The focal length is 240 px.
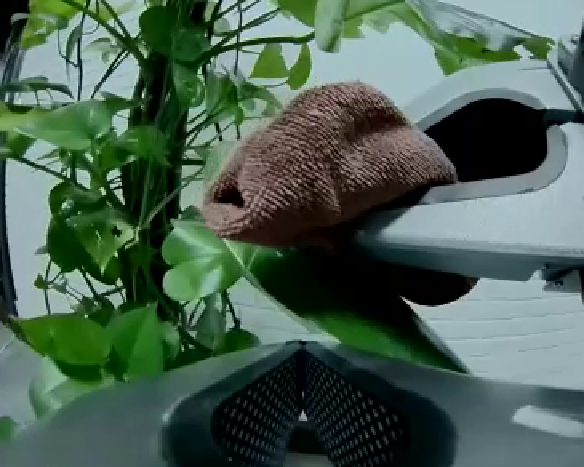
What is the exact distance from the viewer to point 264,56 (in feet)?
1.452

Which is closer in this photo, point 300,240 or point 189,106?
point 300,240

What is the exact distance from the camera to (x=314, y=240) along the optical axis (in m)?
0.105

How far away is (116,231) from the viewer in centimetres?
21.4

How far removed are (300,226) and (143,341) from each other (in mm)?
212

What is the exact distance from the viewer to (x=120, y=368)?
8.01 inches

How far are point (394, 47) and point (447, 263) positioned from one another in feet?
2.398

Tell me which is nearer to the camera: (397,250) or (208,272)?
(397,250)

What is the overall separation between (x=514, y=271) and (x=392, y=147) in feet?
0.235

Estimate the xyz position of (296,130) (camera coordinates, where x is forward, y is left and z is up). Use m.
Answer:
(0.073, -0.001, 0.033)

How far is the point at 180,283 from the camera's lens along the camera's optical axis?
0.195 meters

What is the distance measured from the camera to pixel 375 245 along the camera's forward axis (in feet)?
0.333

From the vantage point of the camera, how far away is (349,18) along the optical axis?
20.9cm

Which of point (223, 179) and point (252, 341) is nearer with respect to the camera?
point (223, 179)

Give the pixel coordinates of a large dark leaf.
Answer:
(343, 315)

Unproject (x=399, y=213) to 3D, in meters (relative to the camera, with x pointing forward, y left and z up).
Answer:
(0.096, -0.045, 0.008)

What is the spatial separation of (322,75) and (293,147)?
65.1 cm

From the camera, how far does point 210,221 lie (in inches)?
3.36
